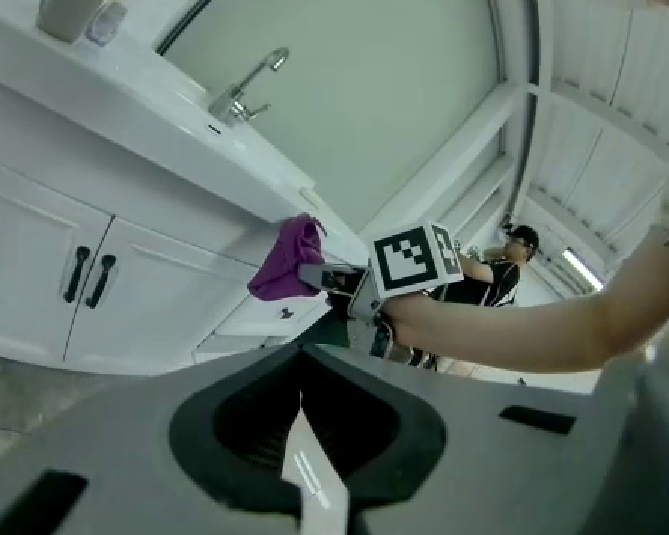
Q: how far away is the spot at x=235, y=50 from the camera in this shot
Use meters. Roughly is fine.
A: About 0.50 meters
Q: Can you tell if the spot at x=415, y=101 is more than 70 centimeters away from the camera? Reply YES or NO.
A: YES
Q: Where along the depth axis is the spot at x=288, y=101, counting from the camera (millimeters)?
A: About 740 millimeters
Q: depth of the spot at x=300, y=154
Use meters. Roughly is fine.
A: About 0.95 meters
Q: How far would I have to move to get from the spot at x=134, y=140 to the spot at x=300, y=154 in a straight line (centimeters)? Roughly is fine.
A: About 91 centimeters
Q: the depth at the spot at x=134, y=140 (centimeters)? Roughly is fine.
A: About 14 centimeters
